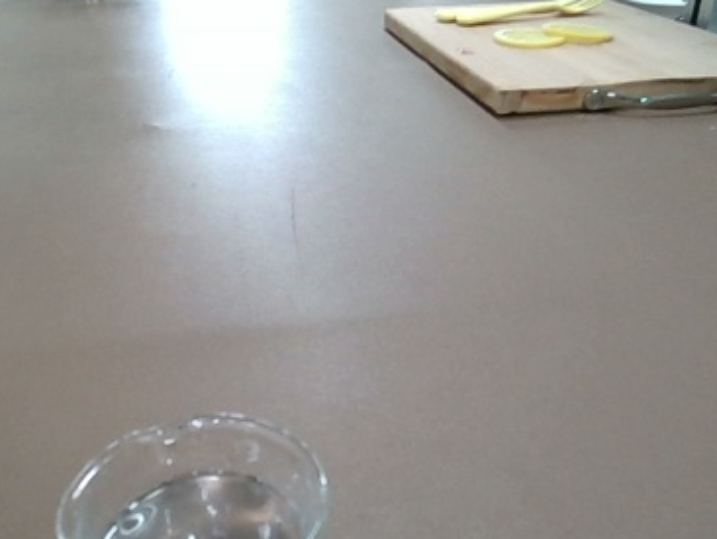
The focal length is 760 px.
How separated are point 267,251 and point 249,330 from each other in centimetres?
6.8

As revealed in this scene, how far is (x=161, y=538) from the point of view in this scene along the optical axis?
147 millimetres

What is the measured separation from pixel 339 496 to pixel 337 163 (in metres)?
0.27

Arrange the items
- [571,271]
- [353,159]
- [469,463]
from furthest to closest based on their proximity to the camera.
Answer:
[353,159], [571,271], [469,463]

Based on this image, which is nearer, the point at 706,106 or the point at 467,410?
the point at 467,410

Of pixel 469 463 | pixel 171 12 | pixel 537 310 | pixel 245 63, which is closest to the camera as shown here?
pixel 469 463

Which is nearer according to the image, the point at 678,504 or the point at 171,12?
the point at 678,504

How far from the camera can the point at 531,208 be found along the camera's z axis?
1.287 feet

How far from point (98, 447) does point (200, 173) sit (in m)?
0.24

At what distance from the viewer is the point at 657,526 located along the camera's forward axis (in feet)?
0.67

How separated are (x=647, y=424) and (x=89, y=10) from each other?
0.91 meters

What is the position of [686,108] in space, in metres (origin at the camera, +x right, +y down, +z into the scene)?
(0.223, -0.108, 0.546)

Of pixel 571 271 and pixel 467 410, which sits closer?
pixel 467 410

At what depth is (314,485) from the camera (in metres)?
0.17

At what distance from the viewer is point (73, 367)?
265mm

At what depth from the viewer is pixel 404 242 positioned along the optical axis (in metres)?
0.36

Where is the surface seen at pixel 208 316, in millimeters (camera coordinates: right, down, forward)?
(-60, 19, 298)

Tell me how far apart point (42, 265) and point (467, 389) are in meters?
0.20

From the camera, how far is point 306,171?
0.44 m

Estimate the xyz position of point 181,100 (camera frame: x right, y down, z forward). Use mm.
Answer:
(-136, -128, 580)

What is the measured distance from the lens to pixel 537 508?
20.8cm

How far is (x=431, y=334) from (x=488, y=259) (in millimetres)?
69

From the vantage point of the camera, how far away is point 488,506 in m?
0.21
